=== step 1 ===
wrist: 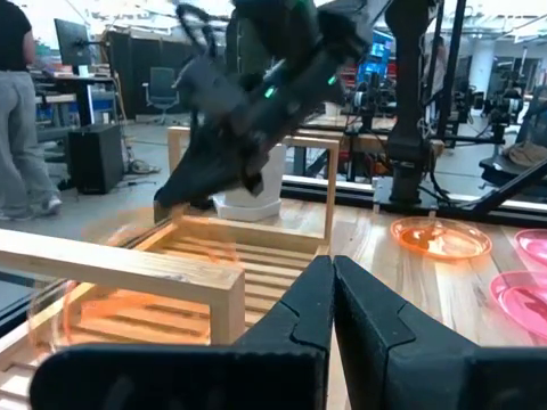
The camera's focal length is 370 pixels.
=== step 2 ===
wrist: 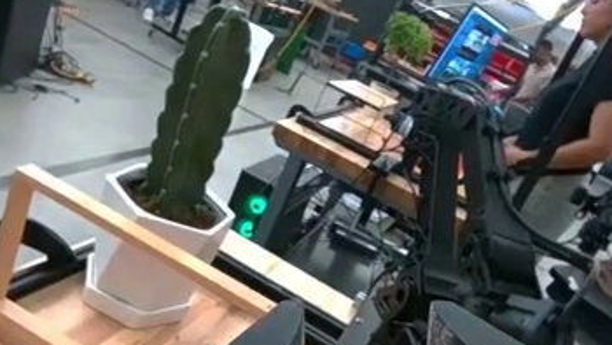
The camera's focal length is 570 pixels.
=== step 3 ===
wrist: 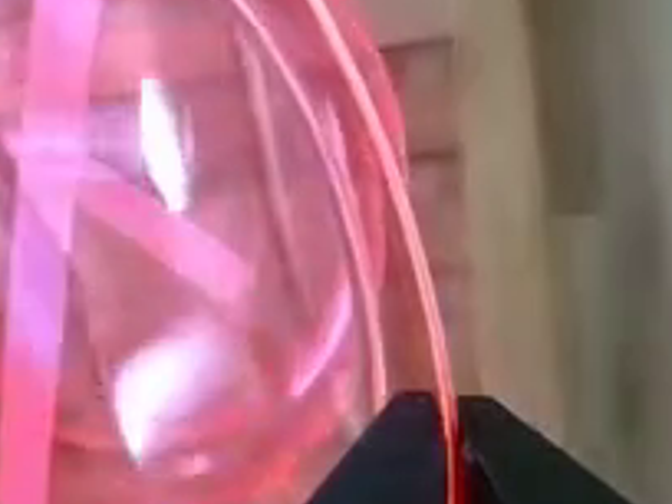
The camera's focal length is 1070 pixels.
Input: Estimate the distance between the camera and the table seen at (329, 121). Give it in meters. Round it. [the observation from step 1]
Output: ~2.1 m
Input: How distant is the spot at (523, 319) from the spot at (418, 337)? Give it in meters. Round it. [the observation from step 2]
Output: ~0.2 m
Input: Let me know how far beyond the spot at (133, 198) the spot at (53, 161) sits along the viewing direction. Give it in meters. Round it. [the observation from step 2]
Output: ~2.3 m
